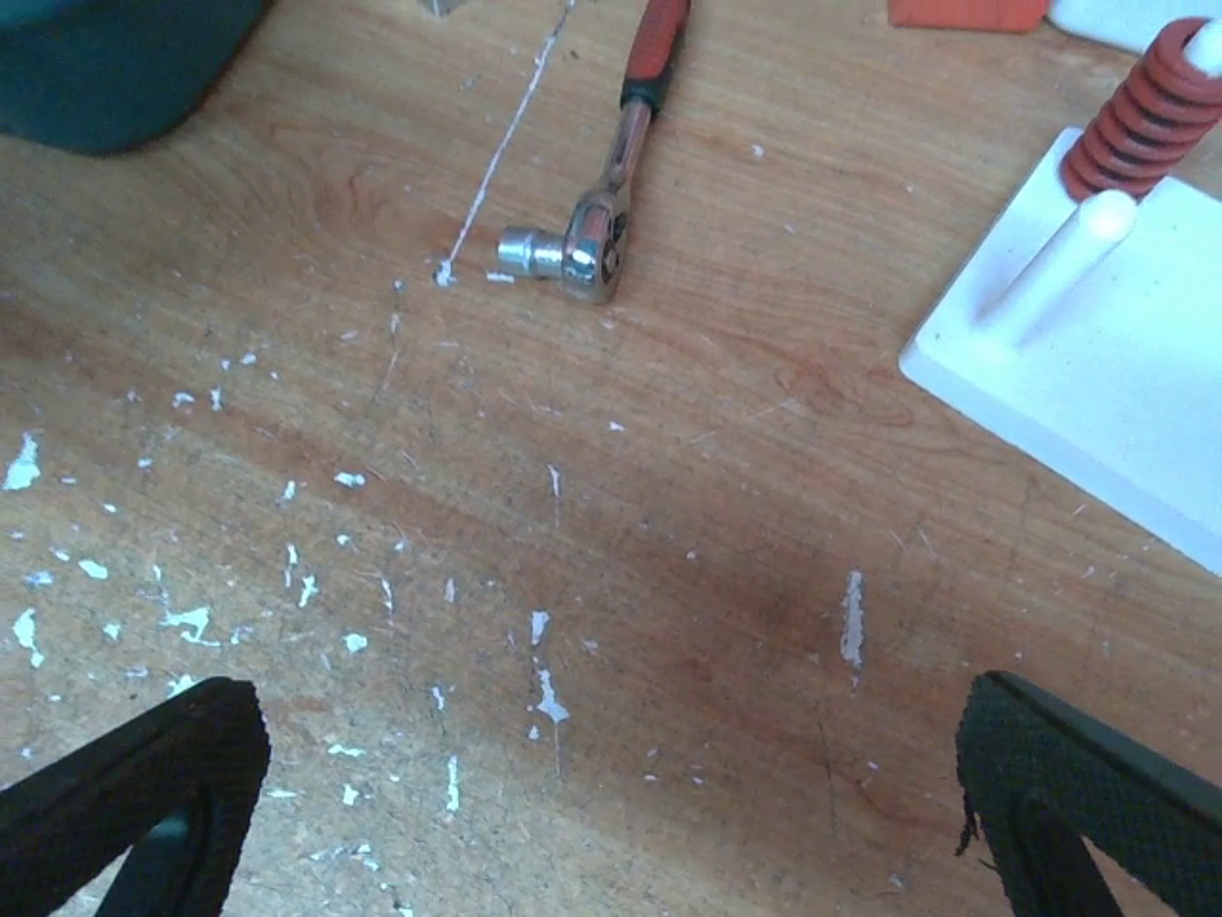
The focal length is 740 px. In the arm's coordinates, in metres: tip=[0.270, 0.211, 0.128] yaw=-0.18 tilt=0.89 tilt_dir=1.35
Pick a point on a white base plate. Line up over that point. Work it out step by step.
White base plate: at (1110, 400)
Where the gripper would land: (598, 749)
Offset right in the image ≈ 0.157 m
Offset up in the image ≈ 0.100 m
Image right, in the arm's axes = (cos(yaw), sin(yaw)) = (cos(-0.18), sin(-0.18)) = (0.984, -0.179)
Image up, in the arm's axes = (-sin(yaw), cos(yaw)) = (0.179, 0.984)
Move = offset right * image right + offset up * image up = 0.157 * (0.984, -0.179) + 0.100 * (0.179, 0.984) = (0.172, 0.070) m
New position = tip + move = (0.270, 0.211) + (0.172, 0.070) = (0.442, 0.281) m
Length of the move = sqrt(0.172^2 + 0.070^2) = 0.186 m
Already lined up (within 0.02 m)? 0.186 >= 0.02, so no
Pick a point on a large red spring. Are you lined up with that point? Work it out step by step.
Large red spring: at (1165, 106)
Where the gripper would land: (598, 749)
Offset right in the image ≈ 0.164 m
Offset up in the image ≈ 0.173 m
Image right, in the arm's axes = (cos(yaw), sin(yaw)) = (cos(-0.18), sin(-0.18)) = (0.984, -0.179)
Image up, in the arm's axes = (-sin(yaw), cos(yaw)) = (0.179, 0.984)
Move = offset right * image right + offset up * image up = 0.164 * (0.984, -0.179) + 0.173 * (0.179, 0.984) = (0.192, 0.141) m
New position = tip + move = (0.270, 0.211) + (0.192, 0.141) = (0.462, 0.352) m
Length of the move = sqrt(0.192^2 + 0.141^2) = 0.238 m
Lined up (within 0.02 m)? 0.238 >= 0.02, so no
